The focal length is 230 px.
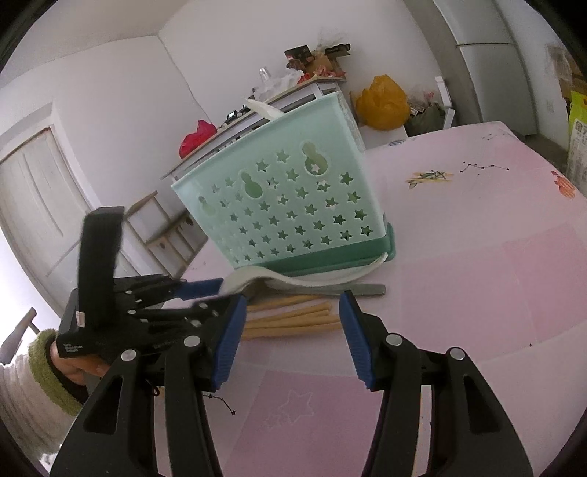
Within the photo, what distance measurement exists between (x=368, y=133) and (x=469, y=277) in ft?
5.358

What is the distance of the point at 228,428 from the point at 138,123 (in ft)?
7.845

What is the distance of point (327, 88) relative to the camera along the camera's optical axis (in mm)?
970

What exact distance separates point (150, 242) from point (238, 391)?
168.5cm

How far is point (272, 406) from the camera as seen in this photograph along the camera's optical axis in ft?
0.438

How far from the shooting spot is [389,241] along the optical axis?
194 millimetres

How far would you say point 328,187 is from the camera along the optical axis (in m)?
0.174

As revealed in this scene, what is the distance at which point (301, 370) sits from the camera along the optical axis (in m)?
0.151

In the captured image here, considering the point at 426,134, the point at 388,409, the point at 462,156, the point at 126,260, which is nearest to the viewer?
the point at 388,409

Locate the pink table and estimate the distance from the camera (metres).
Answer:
[477,279], 0.129 metres

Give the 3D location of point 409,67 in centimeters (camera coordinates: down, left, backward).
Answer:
(-148.9, -101.0, -128.5)

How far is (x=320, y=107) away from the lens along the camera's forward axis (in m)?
0.140

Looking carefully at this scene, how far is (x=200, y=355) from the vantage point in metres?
0.071

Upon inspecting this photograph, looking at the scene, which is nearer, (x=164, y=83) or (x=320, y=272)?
(x=320, y=272)

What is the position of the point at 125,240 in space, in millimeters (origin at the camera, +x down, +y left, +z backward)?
(-11, 1379, -1501)

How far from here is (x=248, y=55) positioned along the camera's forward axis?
165.9 cm

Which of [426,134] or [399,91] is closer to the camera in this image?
[426,134]

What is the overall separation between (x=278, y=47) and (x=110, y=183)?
1922 millimetres
